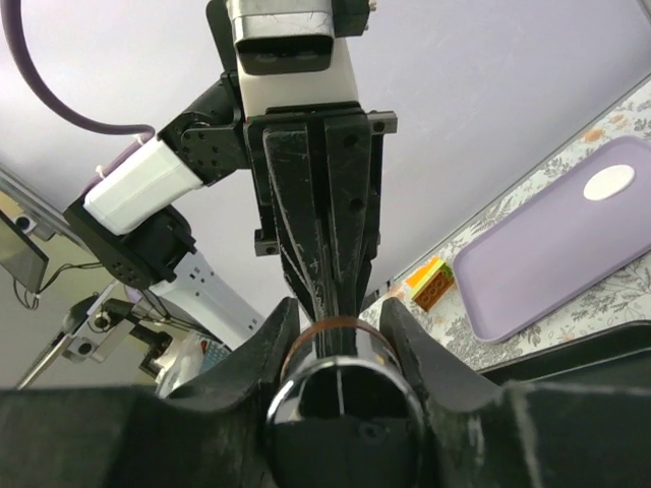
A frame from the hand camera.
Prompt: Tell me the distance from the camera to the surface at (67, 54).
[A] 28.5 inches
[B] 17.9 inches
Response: [A] 28.5 inches

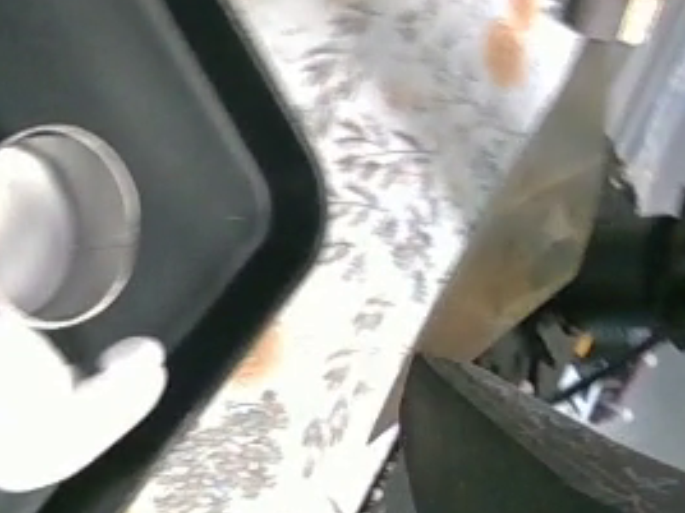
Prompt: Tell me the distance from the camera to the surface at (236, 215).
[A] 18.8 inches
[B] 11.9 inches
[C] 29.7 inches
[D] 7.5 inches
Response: [A] 18.8 inches

